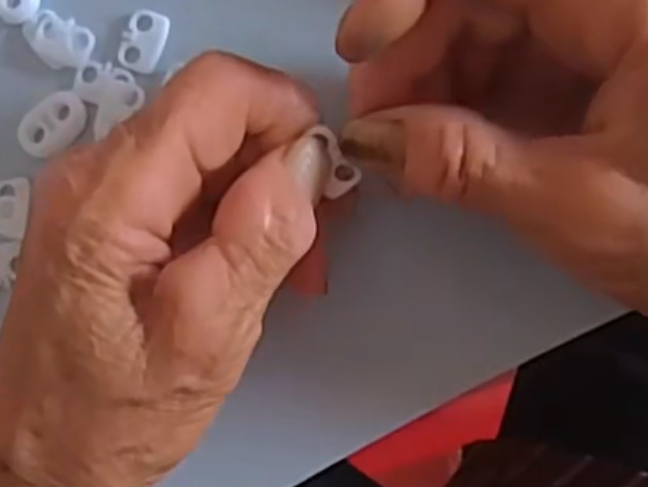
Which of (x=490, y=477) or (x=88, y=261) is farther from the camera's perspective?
(x=490, y=477)

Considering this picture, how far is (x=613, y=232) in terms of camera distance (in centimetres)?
18.7

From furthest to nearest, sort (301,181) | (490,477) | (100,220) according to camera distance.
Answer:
(490,477) → (301,181) → (100,220)

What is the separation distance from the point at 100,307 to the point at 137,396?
21 mm

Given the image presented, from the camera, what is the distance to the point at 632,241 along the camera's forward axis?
0.19m

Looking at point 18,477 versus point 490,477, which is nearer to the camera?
point 18,477

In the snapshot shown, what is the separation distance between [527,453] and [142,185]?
0.32m

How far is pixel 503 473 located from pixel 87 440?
0.30m

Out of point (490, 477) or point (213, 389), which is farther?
point (490, 477)

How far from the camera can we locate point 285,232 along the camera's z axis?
19.6 cm

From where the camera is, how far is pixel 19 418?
190 mm

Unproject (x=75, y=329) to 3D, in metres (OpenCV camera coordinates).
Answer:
(-0.053, 0.018, 0.186)

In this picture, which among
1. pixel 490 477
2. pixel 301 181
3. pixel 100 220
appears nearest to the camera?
pixel 100 220

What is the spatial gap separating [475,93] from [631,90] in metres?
0.05

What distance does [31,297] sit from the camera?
188 mm

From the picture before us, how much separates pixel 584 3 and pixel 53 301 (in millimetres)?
125

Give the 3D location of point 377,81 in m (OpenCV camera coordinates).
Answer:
(0.012, -0.038, 0.211)

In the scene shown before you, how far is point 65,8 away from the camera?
261mm

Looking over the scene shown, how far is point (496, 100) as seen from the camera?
232 millimetres

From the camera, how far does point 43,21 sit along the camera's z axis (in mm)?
260

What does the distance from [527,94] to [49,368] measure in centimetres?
13.4

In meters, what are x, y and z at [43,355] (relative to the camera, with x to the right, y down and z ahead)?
(-0.061, 0.024, 0.187)

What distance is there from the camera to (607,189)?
187 millimetres
